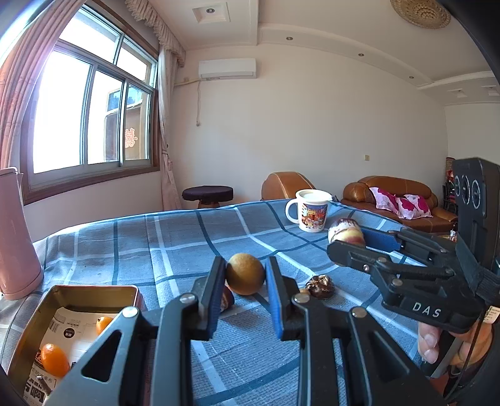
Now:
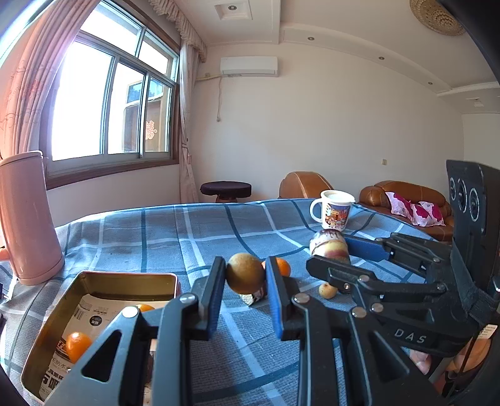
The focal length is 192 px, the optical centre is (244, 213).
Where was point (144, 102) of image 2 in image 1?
[123, 110]
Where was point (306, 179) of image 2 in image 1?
[286, 179]
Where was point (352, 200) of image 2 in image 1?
[329, 198]
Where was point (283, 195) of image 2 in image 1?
[265, 197]
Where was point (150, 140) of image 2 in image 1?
[131, 148]
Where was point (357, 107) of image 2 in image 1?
[337, 105]
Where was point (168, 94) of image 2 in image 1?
[147, 101]
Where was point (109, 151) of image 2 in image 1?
[89, 162]
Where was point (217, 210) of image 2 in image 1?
[188, 217]
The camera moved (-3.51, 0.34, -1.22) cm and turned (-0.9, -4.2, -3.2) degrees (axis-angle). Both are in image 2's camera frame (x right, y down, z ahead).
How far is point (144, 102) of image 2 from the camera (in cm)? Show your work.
In image 1: (123, 110)
Lens distortion: too large to triangulate
Estimated depth ≈ 145.0 cm
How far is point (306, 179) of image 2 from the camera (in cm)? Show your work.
In image 1: (286, 179)
Lens distortion: small
Corrected for the turn = (286, 179) rotated by (0.9, 4.2, 3.2) degrees = (303, 178)
Parallax in x = 303 − 306 = -3 px, too small to triangulate
Estimated depth ≈ 149.1 cm
